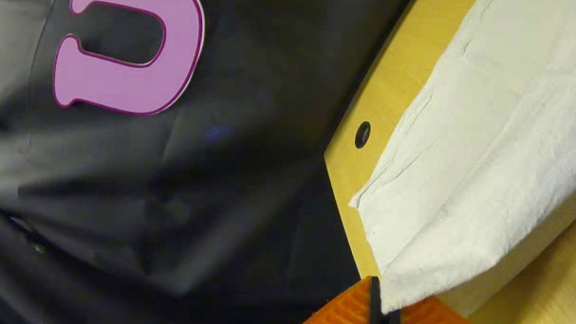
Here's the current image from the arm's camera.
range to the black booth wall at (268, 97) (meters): 0.564
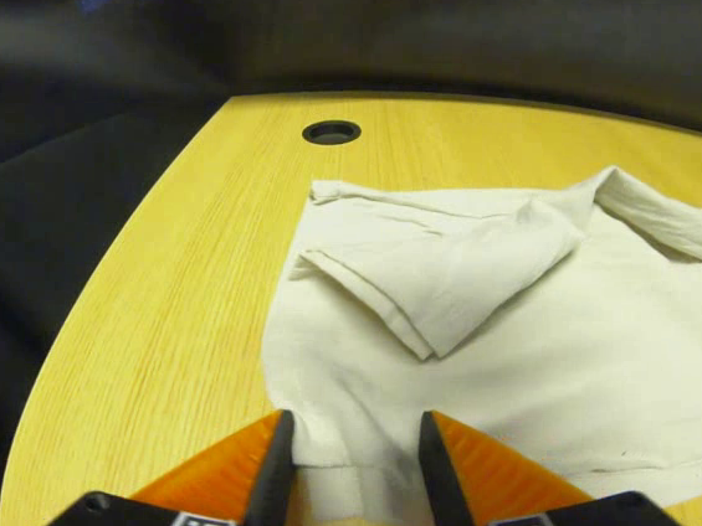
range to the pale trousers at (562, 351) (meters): 0.150
